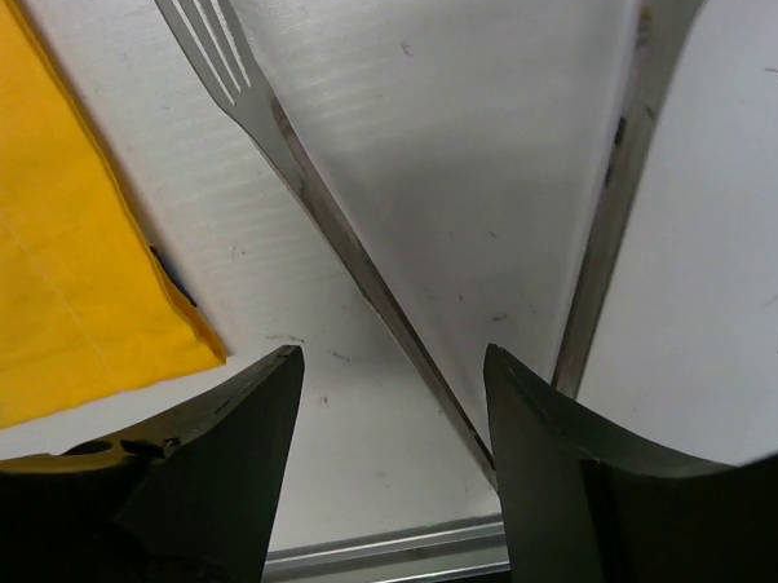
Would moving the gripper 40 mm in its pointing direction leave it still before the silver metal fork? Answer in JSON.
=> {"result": true}
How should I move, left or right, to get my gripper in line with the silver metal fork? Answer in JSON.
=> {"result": "left"}
